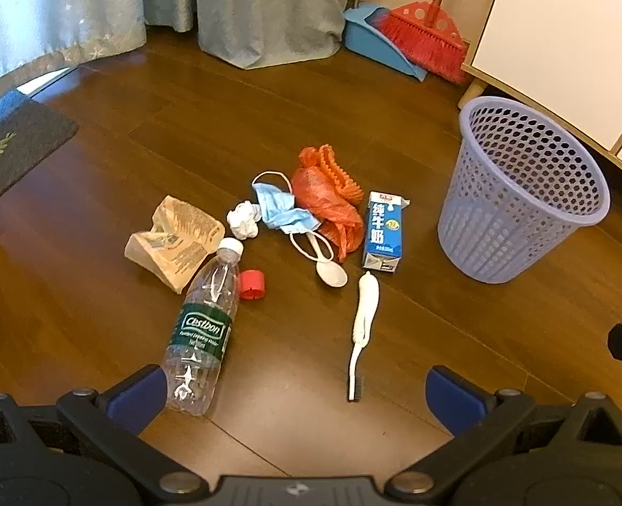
How much distance lies between the paper bag at <173, 243> and the red cap at <253, 284>, point to point? Answer in a sentence.
Answer: My estimate is 0.117 meters.
How much distance lies between the spoon at <331, 270> and the wooden floor at <93, 158>, point to point? Answer in a sentence.
Answer: My estimate is 0.493 meters.
How much distance lies between the mask at <282, 209> and the orange netting at <329, 190>, point to point? Answer in a sentence.
Answer: My estimate is 0.072 meters.
